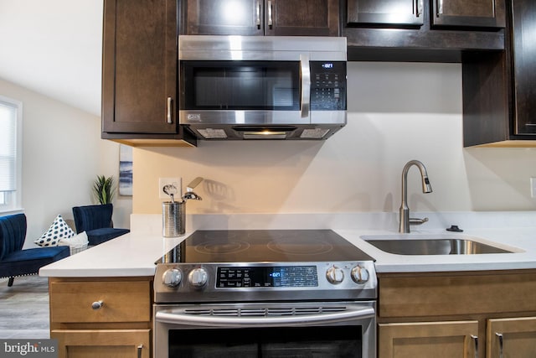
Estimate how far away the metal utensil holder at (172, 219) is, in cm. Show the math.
Endpoints: (174, 200), (174, 237)
True size ~ 20.3 cm
Apparent size = 237 - 200 = 37 px
Focal length ~ 260 px
Distance = focal length * true size / apparent size = 260 * 20.3 / 37 = 142.6 cm
